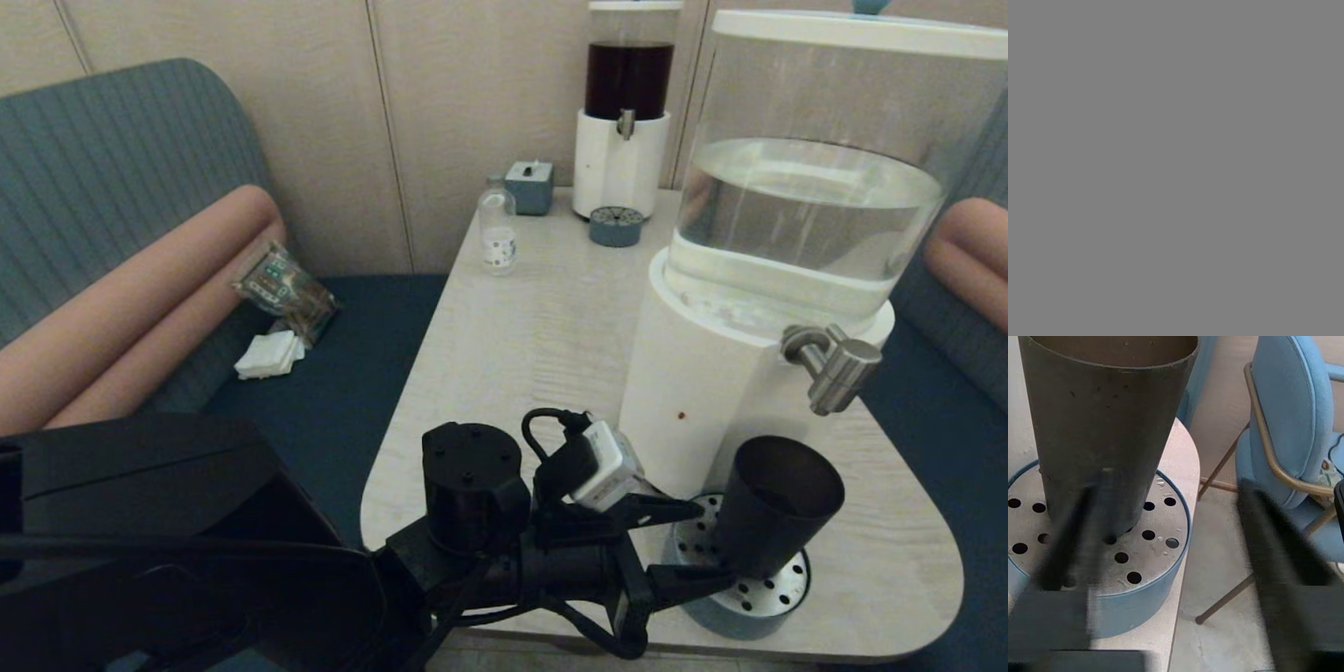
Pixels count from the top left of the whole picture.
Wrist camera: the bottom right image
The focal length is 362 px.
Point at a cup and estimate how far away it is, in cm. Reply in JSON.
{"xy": [1106, 415], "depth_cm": 13.9}
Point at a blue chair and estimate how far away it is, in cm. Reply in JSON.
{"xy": [1293, 405], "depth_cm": 62.4}
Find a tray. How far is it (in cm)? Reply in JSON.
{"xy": [1116, 613], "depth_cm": 20.2}
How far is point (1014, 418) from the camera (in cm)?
22.2
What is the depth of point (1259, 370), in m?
0.82
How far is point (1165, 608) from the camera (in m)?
0.24
